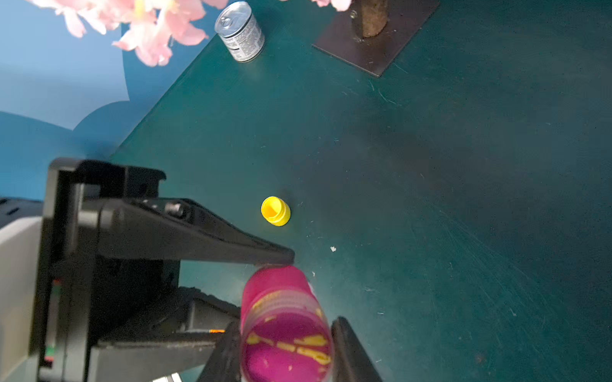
Operator: Point (x=176, y=5) — depth?
Robot: 135 millimeters.
Operator: Point (x=310, y=29) — depth?
Robot: 476 millimeters.
Operator: Point (x=560, y=204) — depth?
Robot: 288 millimeters.
Operator: Point (x=305, y=116) — depth?
Robot: 417 millimeters.
Operator: Point (x=352, y=83) — depth?
Robot: 411 millimeters.
Operator: Point (x=113, y=320) — depth?
Robot: 106 millimeters.
Operator: Find out if point (x=329, y=307) is farther than 770 millimeters from the camera
Answer yes or no.
Robot: No.
